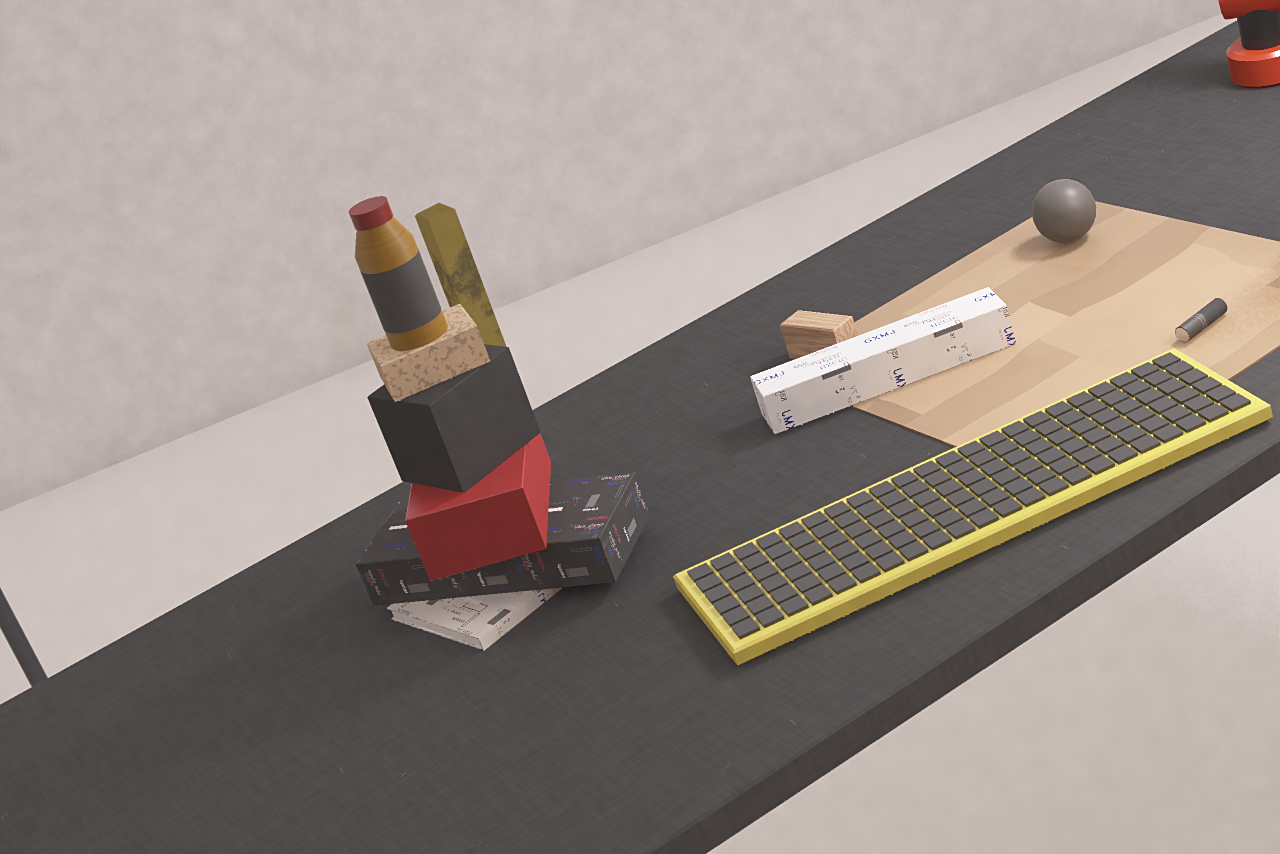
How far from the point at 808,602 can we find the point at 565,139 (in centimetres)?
318.9

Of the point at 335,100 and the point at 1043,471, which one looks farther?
the point at 335,100

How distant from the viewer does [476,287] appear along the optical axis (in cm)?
395.6

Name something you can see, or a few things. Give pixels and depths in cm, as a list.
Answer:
- box (883, 360): 173.8 cm

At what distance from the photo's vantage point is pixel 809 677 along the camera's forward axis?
143.1 cm

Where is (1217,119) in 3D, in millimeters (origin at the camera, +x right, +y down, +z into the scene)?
(558, -297, 2037)

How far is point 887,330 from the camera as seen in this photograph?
1.765 metres

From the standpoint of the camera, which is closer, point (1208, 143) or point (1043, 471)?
point (1043, 471)

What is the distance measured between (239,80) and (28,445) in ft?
2.973

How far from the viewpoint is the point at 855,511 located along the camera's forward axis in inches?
61.89

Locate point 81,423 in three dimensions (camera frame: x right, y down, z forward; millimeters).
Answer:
(-1194, -7, 4508)

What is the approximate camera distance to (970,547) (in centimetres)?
149.0

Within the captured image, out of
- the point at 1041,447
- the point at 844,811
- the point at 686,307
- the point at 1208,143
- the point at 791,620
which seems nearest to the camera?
the point at 791,620

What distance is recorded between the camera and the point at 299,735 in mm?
1567

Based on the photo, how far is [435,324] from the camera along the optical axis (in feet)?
5.139

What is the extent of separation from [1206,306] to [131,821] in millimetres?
919

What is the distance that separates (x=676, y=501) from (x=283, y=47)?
2864 millimetres

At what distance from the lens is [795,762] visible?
136.2cm
